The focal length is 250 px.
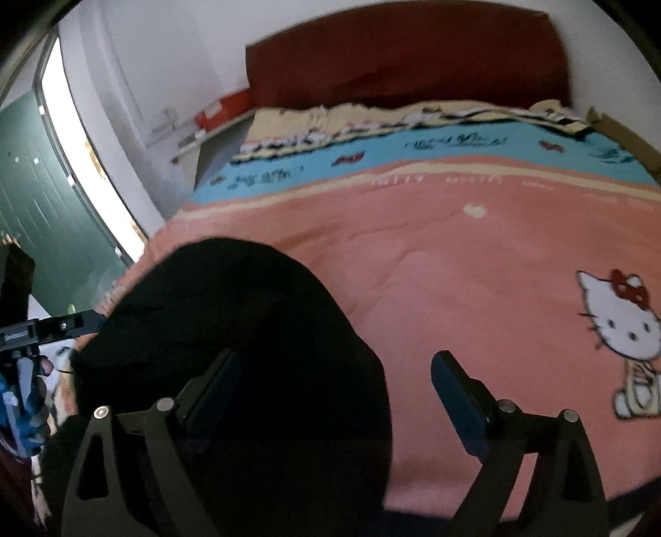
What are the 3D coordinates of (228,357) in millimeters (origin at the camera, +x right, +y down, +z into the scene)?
(-47, 33, 101)

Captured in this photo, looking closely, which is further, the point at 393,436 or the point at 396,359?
the point at 396,359

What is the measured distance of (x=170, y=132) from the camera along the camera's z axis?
86.1 centimetres

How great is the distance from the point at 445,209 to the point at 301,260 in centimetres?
22.4

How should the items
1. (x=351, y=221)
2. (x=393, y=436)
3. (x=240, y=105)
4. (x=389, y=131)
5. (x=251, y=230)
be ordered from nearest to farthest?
1. (x=393, y=436)
2. (x=351, y=221)
3. (x=251, y=230)
4. (x=389, y=131)
5. (x=240, y=105)

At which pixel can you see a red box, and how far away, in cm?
(223, 110), 90.7 cm

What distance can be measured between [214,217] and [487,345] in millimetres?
611

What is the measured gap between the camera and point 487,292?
0.768 ft

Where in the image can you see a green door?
[45, 215]

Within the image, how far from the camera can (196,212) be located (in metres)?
0.65

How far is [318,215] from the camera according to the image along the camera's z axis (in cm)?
42.2

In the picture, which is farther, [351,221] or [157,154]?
[157,154]

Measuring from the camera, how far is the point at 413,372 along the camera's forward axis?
204 millimetres

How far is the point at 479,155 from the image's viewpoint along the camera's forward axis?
0.44 meters

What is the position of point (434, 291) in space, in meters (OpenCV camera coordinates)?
(0.104, 0.011, 0.255)

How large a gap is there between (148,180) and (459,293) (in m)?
1.23

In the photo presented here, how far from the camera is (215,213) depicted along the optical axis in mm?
583

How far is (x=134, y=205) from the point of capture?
0.92 m

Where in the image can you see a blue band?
(410, 153)

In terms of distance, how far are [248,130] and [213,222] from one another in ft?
2.69
